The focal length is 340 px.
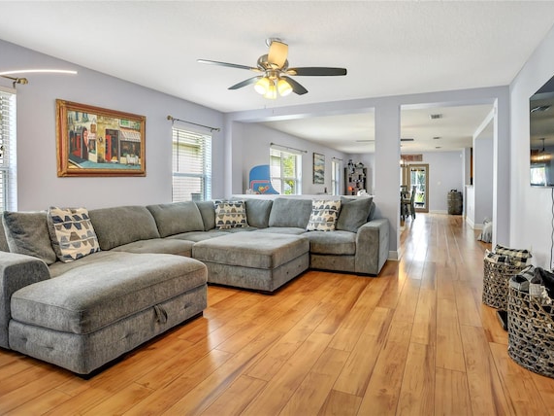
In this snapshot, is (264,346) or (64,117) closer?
(264,346)

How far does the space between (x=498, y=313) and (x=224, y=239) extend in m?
2.60

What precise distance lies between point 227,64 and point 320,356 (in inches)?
90.6

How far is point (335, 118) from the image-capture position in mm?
6405

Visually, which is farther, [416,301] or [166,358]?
[416,301]

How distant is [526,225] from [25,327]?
160 inches

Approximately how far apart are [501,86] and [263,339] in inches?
164

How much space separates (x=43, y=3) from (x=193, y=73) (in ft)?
5.26

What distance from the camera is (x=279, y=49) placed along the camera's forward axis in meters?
2.85

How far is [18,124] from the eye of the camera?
3.18 m

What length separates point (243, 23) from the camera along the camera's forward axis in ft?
8.74

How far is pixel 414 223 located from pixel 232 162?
557 cm

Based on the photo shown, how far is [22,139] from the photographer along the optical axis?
321cm

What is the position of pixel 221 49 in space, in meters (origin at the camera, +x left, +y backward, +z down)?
(0.51, -3.19, -1.46)

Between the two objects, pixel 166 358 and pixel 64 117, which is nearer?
pixel 166 358

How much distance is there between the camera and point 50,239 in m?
2.82

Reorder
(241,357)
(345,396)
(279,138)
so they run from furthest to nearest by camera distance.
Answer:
(279,138) > (241,357) > (345,396)

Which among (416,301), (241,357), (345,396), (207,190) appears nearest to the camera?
(345,396)

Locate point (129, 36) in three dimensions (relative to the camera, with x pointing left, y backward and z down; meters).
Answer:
(1.24, -2.94, -1.44)

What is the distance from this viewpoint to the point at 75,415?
159 centimetres

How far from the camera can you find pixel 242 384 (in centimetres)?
182

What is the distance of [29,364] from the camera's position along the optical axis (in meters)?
2.06

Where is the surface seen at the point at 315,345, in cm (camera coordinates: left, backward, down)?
(-26, -225, 90)
